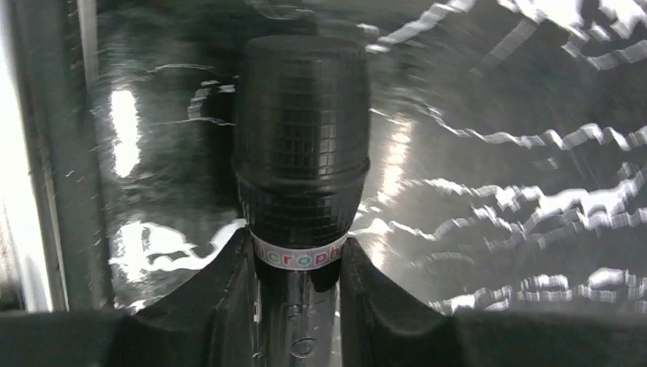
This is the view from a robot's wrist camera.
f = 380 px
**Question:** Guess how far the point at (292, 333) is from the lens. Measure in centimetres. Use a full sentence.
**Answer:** Looking through the camera, the point at (292, 333) is about 13.2 cm away.

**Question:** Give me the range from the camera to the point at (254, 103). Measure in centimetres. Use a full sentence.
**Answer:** Measured from the camera, the point at (254, 103) is 10.8 cm away.

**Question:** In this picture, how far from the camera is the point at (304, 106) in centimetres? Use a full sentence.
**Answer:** The camera is separated from the point at (304, 106) by 10.4 cm.

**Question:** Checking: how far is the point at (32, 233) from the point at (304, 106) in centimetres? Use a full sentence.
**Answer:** A string stretched from the point at (32, 233) to the point at (304, 106) would measure 12.1 cm.

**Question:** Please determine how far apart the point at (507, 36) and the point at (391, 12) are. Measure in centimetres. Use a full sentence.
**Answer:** Going straight from the point at (507, 36) to the point at (391, 12) covers 5.6 cm.

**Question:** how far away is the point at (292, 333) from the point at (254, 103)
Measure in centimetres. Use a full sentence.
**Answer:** A straight line from the point at (254, 103) to the point at (292, 333) would be 7.9 cm long.

